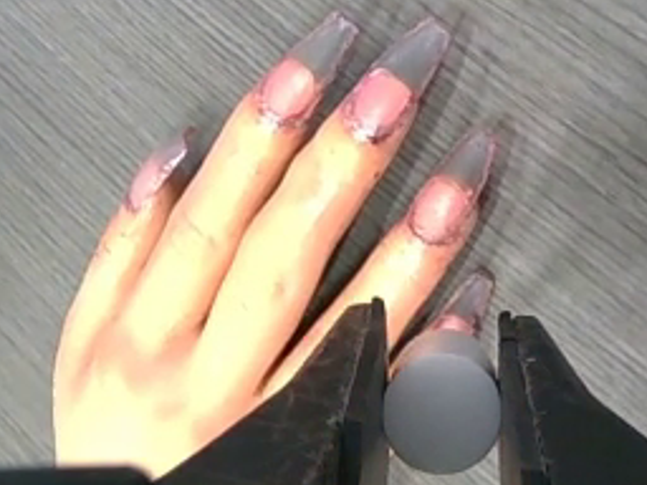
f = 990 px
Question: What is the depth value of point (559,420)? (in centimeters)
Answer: 9.5 centimeters

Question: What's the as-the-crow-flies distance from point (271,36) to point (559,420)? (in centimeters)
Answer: 13.2 centimeters

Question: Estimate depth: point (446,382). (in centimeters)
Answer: 12.7 centimeters

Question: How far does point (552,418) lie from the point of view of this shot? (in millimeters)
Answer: 95 millimeters

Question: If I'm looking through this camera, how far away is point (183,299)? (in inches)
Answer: 8.4 inches

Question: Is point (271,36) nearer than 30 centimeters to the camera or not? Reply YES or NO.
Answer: YES

